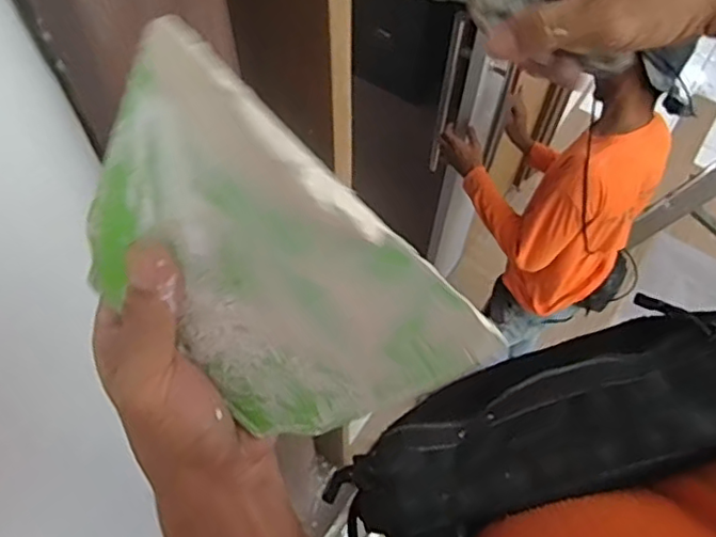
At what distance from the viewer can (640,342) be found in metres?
0.354

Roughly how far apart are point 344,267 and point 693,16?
0.739ft

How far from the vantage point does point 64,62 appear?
373 mm

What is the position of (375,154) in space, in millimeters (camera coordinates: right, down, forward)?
(51, -354, 1958)

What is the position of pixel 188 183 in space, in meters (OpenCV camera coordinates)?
(-0.068, -0.035, 0.255)

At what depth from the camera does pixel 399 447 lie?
1.179 ft

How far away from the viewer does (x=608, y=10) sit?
1.026 ft

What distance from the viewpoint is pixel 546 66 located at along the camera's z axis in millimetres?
363

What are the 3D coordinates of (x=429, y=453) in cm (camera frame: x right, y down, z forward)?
(3.8, 9.7, 35.3)

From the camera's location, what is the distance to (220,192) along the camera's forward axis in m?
0.251

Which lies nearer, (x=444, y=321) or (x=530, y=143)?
(x=444, y=321)

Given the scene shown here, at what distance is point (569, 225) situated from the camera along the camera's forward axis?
141.1 cm

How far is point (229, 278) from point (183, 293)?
0.078 ft

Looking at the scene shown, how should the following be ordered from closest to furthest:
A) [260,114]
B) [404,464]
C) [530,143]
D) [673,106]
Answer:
[260,114], [404,464], [673,106], [530,143]

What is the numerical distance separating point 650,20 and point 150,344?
0.933ft

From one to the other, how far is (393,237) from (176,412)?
0.411ft

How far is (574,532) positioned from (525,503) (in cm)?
3.6

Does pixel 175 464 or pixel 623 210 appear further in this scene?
pixel 623 210

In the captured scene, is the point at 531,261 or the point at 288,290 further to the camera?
the point at 531,261

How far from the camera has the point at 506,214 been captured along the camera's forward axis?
1.547 m

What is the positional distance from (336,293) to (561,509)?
154 mm

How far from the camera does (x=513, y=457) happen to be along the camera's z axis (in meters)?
0.327

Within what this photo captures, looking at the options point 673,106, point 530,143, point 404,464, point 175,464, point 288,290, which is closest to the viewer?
point 288,290
